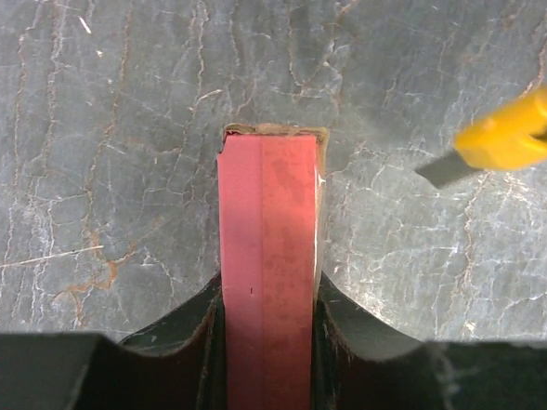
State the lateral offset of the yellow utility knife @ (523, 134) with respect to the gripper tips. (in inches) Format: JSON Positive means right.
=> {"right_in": 2.2}
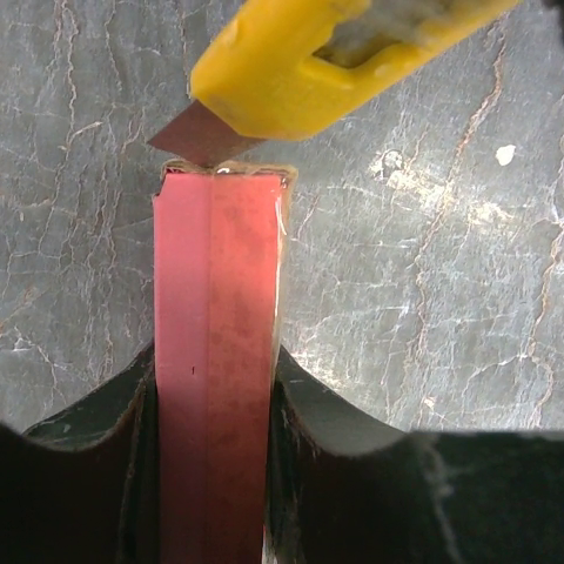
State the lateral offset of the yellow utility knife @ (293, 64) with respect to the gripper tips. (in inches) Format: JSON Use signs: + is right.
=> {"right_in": 0.4}
